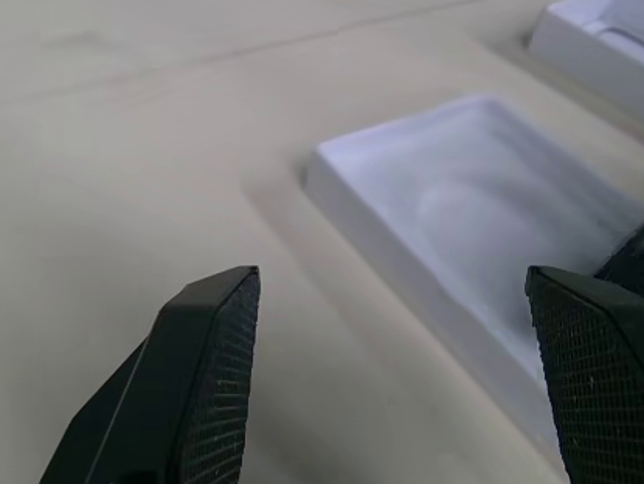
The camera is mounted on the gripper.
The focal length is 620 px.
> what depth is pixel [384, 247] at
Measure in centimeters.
19.8 cm
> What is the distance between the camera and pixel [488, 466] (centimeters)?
16.2 cm
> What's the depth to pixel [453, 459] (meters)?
0.161 m
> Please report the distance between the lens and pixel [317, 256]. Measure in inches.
8.2 in
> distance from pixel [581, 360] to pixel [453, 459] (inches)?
3.5 in
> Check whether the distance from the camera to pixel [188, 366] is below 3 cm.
nope
